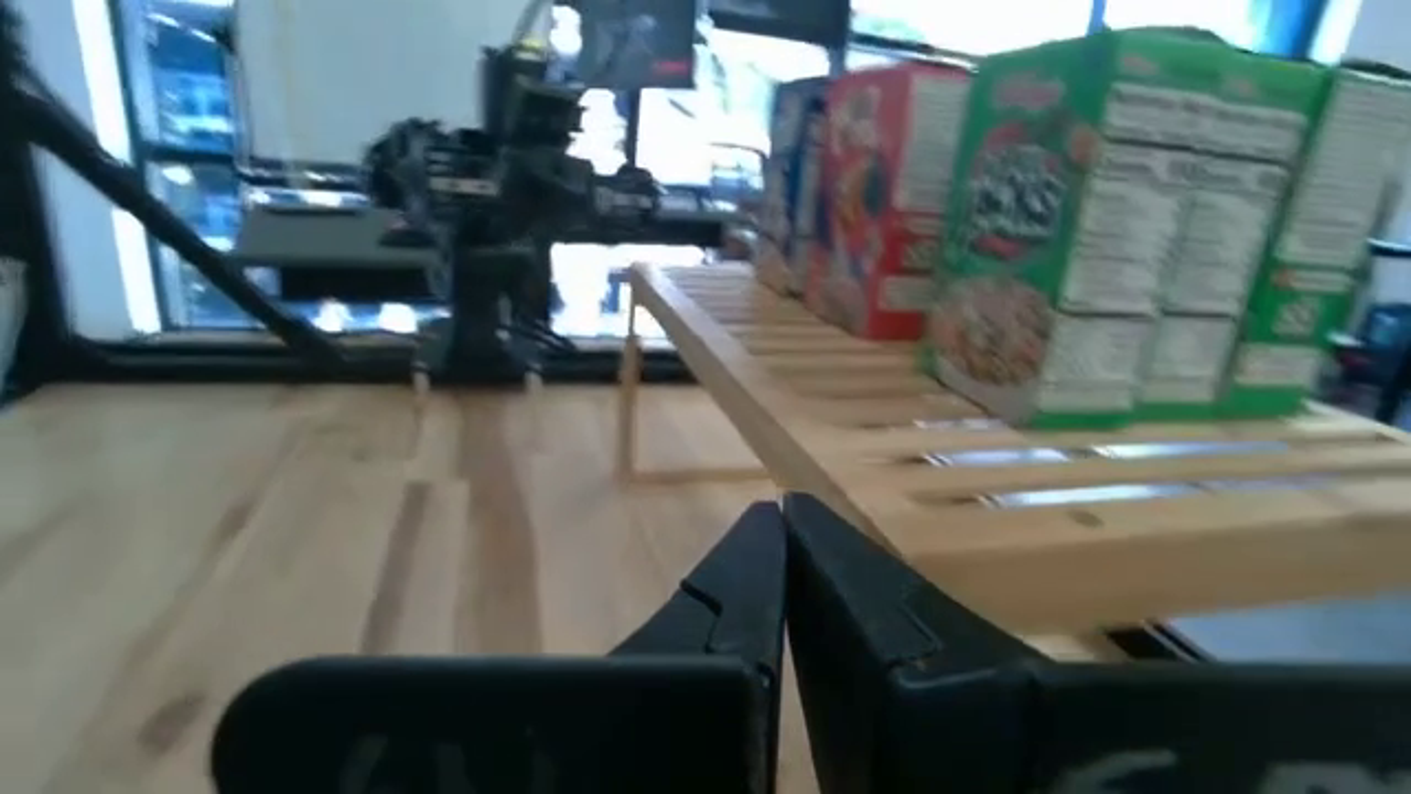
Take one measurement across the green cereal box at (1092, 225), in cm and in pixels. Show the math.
Physical size ≈ 7.5 cm
Edges: (954, 190), (1174, 247)
Size in the image = √((1174 − 954)² + (247 − 190)²) = 227 px
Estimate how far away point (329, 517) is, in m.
0.461
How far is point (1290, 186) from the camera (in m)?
0.233
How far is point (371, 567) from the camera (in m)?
0.414
